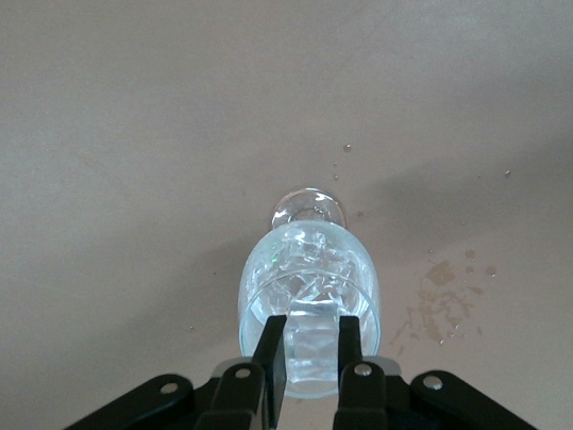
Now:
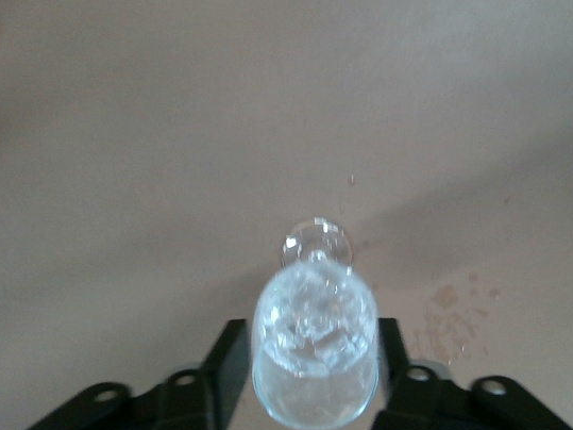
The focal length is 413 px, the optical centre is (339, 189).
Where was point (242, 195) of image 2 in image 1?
[231, 158]
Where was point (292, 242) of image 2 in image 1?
[283, 211]
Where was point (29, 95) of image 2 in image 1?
out of view
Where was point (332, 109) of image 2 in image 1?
[330, 69]
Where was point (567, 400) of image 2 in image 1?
[558, 383]
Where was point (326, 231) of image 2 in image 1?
[319, 200]
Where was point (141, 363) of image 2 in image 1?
[118, 335]
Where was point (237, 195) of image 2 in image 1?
[225, 158]
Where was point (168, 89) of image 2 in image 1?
[154, 40]
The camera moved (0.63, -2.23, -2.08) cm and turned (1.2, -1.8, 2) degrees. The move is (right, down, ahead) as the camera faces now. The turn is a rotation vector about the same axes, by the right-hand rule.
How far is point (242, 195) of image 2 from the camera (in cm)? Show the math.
Same point in image 1: (231, 158)
Lens distortion: small
Corrected for the turn = (231, 158) rotated by (-1.2, 1.8, -2) degrees = (244, 170)
Parallax in y = 170 - 195 = -25 px
Pixels from centre = 170 - 189 = -19 px
Depth = (focal length * move down - pixels from centre * move ahead) / parallax = (413 * (-2.23) - (-19) * (-2.08)) / (-25) = (-920.99 - 39.52) / (-25) = -960.51 / (-25) = 38.4 cm
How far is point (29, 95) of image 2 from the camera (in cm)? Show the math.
Same point in image 1: out of view, so can't triangulate
Estimated depth ≈ 36.7 cm
